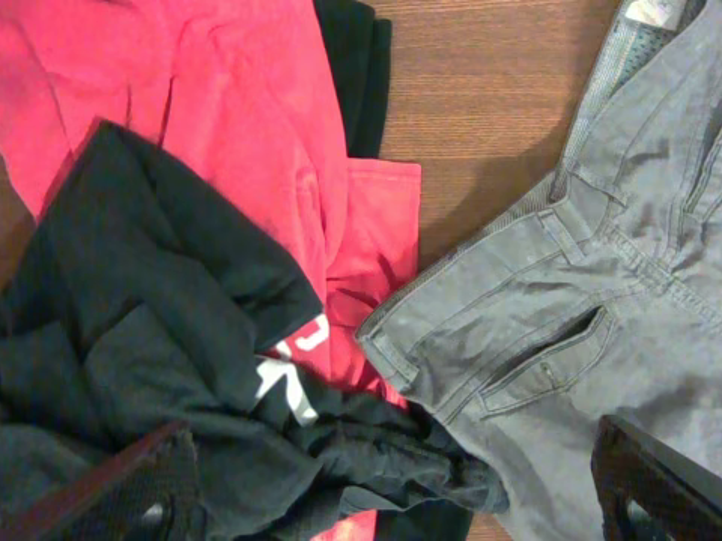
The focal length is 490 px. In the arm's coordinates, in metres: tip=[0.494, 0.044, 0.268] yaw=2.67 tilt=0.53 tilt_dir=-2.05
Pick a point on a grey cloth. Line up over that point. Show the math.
Grey cloth: pixel (659, 299)
Spot straight below the gripper: (394, 346)
Offset right in the picture ≈ 0.205 m
Offset up in the picture ≈ 0.035 m
Picture right, in the arm's axes = (cos(yaw), sin(yaw)) = (cos(2.67), sin(2.67)) = (-0.891, 0.454)
Picture up, in the arm's axes = (-sin(yaw), cos(yaw)) = (-0.454, -0.891)
Move = offset right * picture right + offset up * picture up = 0.205 * (-0.891, 0.454) + 0.035 * (-0.454, -0.891) = (-0.199, 0.062) m
Goal = tip + move = (0.494, 0.044) + (-0.199, 0.062) = (0.295, 0.106) m
Distance to move = sqrt((-0.199)^2 + 0.062^2) = 0.208 m
Lined up already (within 0.02 m)? 0.208 >= 0.02, so no
